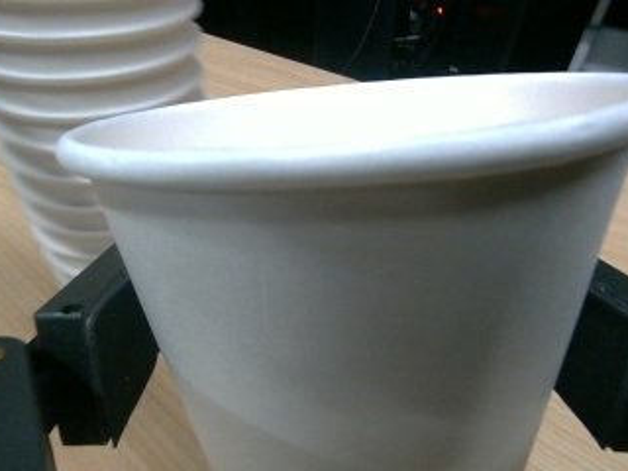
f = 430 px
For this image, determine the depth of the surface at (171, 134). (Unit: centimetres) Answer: Around 9.3 centimeters.
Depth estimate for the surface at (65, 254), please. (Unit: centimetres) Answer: Around 19.6 centimeters.
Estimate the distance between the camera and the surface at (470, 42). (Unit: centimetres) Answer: Around 184.4 centimeters.
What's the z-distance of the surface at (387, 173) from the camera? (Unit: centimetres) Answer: Around 3.9 centimeters.
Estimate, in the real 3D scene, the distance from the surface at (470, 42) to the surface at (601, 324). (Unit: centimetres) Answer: Around 205.7 centimeters.
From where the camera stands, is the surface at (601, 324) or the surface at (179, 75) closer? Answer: The surface at (601, 324).
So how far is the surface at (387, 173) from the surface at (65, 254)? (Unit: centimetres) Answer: Around 20.0 centimeters.
